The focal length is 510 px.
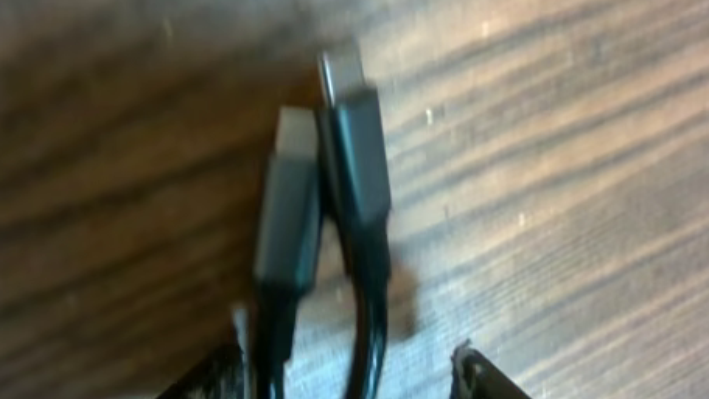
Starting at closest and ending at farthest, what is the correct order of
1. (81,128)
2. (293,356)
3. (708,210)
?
(81,128) → (293,356) → (708,210)

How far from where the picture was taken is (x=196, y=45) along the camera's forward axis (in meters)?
0.079

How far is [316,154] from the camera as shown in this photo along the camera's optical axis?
0.085 meters

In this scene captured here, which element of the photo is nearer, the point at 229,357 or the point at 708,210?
the point at 229,357

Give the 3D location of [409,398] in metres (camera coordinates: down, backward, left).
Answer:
(0.044, -0.112, -0.012)

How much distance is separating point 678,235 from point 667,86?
3.7 centimetres

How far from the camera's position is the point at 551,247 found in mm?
110

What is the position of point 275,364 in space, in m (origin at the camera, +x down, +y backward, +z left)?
(0.032, -0.098, 0.015)

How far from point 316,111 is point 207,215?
0.086 feet

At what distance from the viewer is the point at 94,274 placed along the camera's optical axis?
0.085 meters

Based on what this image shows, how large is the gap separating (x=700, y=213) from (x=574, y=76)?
52mm

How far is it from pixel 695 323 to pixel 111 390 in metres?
0.139

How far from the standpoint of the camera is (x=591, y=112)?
0.103 meters

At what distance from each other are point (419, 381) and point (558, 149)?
5.8 centimetres

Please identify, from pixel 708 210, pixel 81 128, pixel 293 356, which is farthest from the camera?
pixel 708 210

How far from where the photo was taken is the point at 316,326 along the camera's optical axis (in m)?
0.100

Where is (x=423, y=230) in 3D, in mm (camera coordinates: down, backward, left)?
(6, -100, -14)

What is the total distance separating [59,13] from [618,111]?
0.104 m

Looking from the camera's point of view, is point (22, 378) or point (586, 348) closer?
point (22, 378)

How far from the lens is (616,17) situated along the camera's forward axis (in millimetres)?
99

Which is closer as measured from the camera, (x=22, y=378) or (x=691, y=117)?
(x=22, y=378)

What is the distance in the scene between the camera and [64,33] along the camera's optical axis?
74mm

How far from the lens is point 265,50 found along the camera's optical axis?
82 mm
